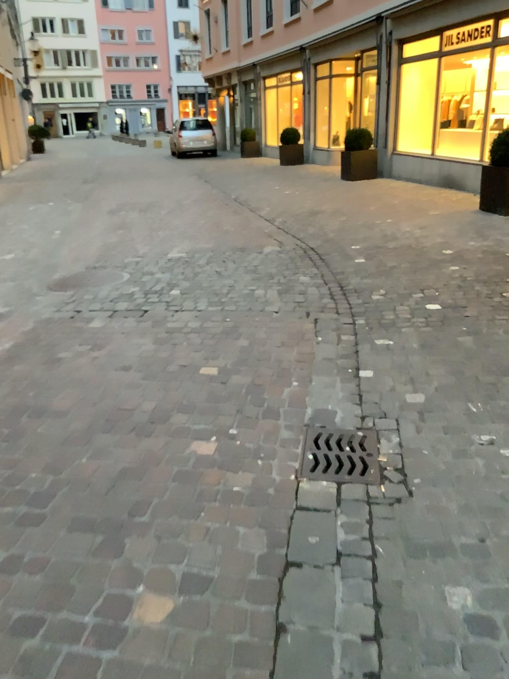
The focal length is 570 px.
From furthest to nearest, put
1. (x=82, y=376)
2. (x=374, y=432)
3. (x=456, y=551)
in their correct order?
(x=82, y=376) > (x=374, y=432) > (x=456, y=551)

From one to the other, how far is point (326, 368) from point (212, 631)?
1.84 m

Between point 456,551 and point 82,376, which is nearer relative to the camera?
point 456,551

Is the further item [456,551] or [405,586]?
[456,551]

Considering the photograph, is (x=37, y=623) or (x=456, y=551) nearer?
(x=37, y=623)

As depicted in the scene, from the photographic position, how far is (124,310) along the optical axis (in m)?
4.20

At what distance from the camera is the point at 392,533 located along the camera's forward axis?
74.3 inches

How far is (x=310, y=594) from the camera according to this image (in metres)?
1.65

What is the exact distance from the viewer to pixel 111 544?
1845 mm

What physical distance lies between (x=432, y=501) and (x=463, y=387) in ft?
3.28

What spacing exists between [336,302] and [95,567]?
116 inches

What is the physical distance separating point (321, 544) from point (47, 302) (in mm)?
3361

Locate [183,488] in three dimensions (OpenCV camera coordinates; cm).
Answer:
(-27, 59, 213)

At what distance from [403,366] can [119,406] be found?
155cm

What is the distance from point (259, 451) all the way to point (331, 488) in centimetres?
37

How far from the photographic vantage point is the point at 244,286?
15.5 ft

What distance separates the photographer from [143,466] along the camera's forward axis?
2.27 metres

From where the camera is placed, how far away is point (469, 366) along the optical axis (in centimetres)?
311

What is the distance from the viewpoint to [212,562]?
1766 mm

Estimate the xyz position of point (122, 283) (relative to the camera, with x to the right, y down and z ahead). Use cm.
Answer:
(-113, -42, 487)

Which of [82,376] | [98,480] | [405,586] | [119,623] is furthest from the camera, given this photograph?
[82,376]

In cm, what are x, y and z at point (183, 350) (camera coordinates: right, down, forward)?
(-43, 11, 342)

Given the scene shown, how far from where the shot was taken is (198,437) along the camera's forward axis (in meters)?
2.49
